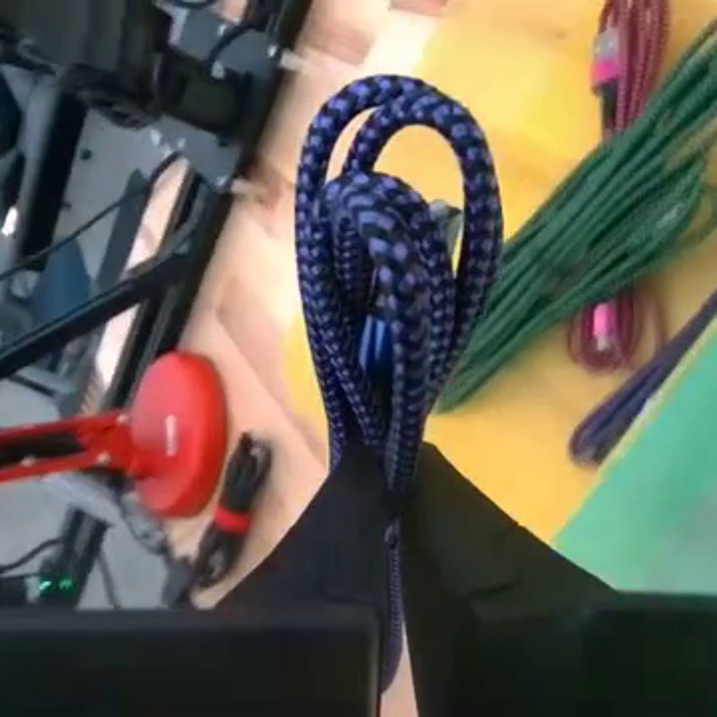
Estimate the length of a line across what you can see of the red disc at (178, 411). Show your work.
Actual span: about 13.9 cm
Opposite edges: (178, 353), (178, 516)
Span in the image = 516 - 353 = 163 px
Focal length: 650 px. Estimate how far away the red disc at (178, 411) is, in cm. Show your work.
Distance from the camera = focal length * actual span / span in the image = 650 * 13.9 / 163 = 55.4 cm
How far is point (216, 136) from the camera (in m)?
0.547
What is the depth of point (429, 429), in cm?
35.3
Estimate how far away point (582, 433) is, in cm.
27.5
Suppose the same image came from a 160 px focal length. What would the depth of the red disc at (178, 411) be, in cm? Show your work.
Distance from the camera = focal length * actual span / span in the image = 160 * 13.9 / 163 = 13.6 cm
